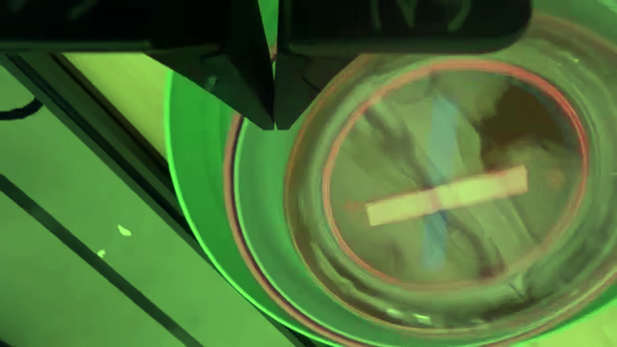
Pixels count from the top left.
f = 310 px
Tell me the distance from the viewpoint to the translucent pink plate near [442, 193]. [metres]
0.155
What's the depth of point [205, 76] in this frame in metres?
0.067
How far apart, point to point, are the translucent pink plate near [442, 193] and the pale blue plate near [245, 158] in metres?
0.099
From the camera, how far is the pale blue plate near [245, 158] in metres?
0.148
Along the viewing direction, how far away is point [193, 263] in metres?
1.280
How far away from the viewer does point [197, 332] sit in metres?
1.438
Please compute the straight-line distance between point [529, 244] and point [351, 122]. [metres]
0.113
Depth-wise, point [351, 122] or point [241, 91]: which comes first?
point [241, 91]
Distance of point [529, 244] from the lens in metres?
0.159
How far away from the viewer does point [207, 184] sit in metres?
0.157
